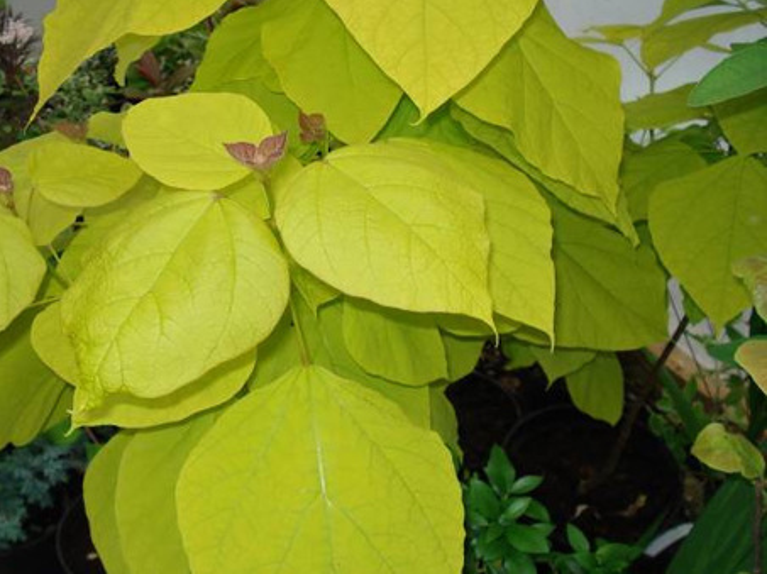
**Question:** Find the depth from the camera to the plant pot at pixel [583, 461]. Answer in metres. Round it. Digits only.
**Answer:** 2.2

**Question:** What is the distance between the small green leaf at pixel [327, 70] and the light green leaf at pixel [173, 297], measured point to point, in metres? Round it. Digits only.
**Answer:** 0.3

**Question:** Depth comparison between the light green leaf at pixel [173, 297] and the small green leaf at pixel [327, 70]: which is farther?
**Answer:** small green leaf

